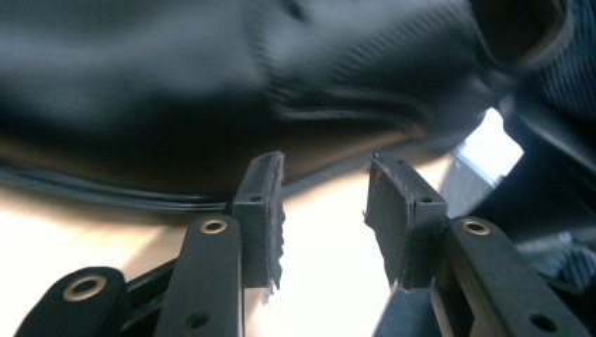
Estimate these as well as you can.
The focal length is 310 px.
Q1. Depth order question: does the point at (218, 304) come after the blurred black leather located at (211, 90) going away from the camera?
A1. no

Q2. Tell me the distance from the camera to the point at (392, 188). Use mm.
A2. 86 mm

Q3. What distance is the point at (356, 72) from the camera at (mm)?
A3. 158 mm

